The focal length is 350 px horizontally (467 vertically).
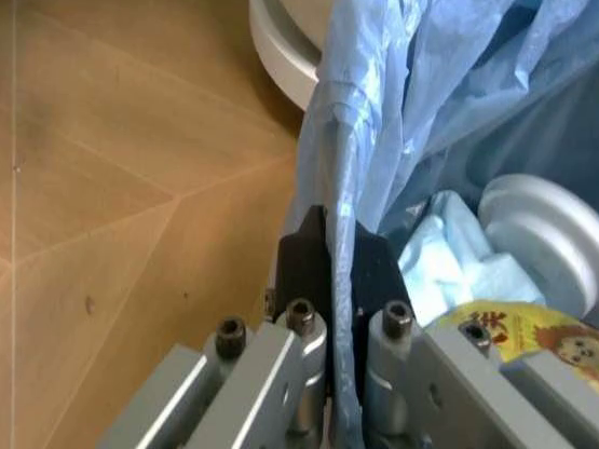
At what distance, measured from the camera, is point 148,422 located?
0.066 metres

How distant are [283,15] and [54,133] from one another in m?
0.337

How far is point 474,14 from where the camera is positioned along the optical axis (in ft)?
0.467

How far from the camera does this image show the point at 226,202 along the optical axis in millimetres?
451

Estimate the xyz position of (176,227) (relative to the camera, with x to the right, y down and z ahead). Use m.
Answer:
(-0.153, 0.002, 0.434)

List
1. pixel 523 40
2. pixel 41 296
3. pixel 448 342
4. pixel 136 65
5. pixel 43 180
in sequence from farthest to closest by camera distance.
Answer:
pixel 136 65, pixel 43 180, pixel 41 296, pixel 523 40, pixel 448 342

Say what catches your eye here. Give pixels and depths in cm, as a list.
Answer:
- yellow packet (545, 337): 16.4 cm
- white round lid (545, 241): 19.8 cm

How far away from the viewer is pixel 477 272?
20.3cm

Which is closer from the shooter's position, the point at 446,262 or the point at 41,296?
the point at 446,262

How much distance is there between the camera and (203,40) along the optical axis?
22.11 inches

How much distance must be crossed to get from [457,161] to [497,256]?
51mm

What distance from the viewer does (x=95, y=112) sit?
19.50 inches

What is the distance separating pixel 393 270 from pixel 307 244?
0.089ft

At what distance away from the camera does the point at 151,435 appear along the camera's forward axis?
0.213 feet

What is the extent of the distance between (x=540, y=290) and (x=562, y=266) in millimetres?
18

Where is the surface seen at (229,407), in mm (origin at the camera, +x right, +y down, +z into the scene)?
(-13, 26, 65)

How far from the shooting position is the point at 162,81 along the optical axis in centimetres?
52.5

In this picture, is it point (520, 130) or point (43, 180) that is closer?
point (520, 130)
